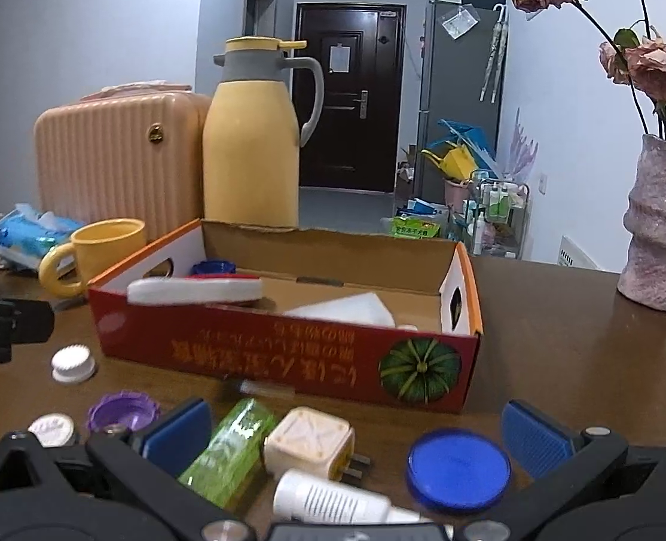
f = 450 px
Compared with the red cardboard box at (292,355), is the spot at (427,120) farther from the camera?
yes

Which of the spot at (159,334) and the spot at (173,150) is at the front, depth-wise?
the spot at (159,334)

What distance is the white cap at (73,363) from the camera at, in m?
0.332m

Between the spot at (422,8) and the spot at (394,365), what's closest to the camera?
the spot at (394,365)

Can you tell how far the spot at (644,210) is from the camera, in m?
0.500m

